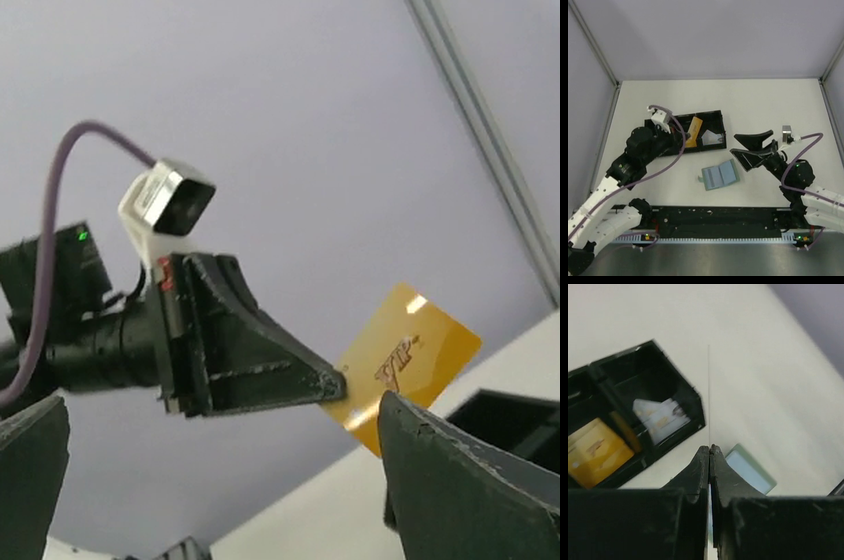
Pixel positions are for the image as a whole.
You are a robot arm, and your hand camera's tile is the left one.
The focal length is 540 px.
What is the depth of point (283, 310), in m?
0.835
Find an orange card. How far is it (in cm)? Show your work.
Pixel: (404, 360)
Edge pixels: (348, 432), (442, 310)
Size in the image = sqrt((442 - 348)^2 + (432 - 310)^2) = 154 px
True size: about 8.3 cm
Depth = focal length * true size / size in the image = 540 * 8.3 / 154 = 29.1 cm
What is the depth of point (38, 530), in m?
0.124
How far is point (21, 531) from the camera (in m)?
0.114
